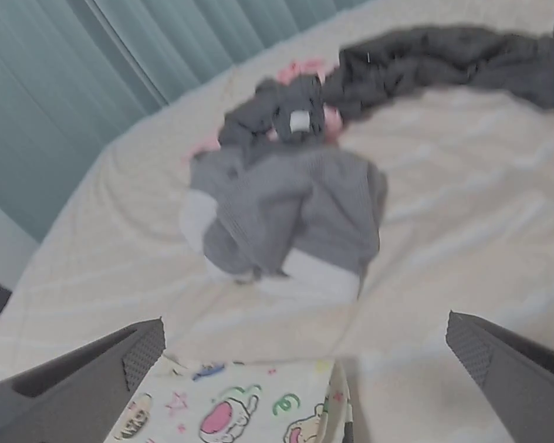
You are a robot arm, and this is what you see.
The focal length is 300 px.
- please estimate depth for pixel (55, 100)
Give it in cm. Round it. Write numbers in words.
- One hundred forty centimetres
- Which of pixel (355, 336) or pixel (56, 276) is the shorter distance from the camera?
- Pixel (355, 336)
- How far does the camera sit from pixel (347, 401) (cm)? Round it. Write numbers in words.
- Twenty-one centimetres
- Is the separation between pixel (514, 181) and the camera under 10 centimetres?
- No
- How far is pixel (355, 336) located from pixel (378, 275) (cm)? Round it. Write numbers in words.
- Six centimetres
